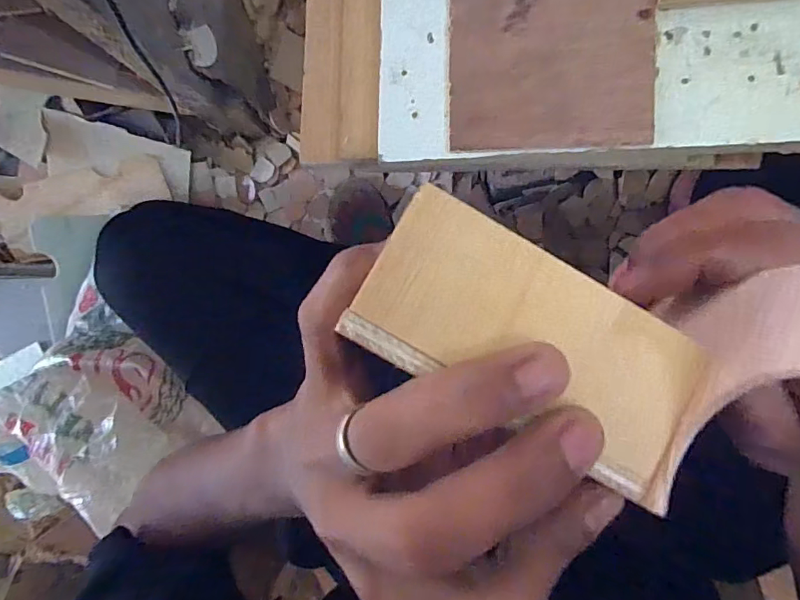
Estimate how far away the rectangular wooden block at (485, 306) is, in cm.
12.8
